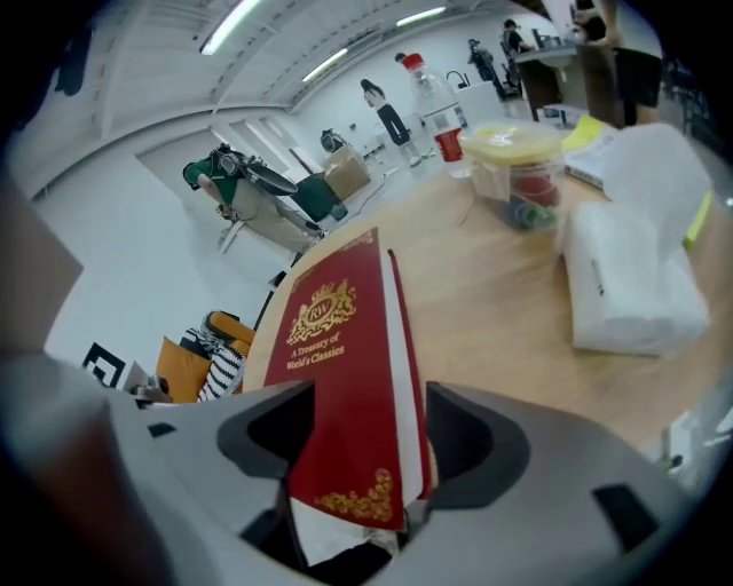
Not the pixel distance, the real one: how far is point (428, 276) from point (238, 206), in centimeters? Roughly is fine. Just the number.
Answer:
160
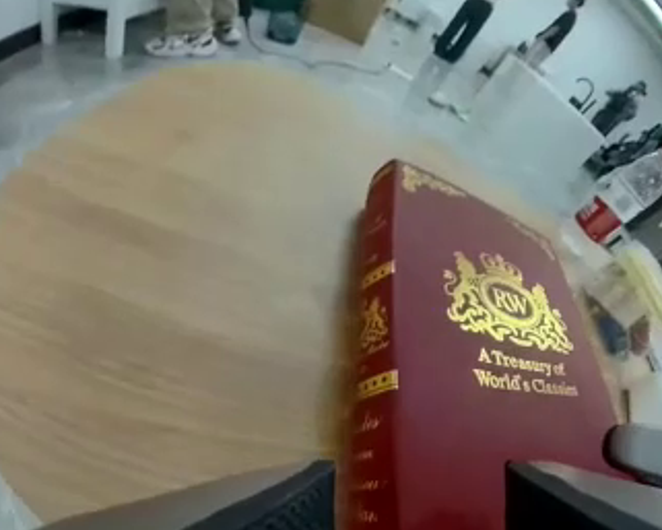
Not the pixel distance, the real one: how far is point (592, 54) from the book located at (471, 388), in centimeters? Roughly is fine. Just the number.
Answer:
553
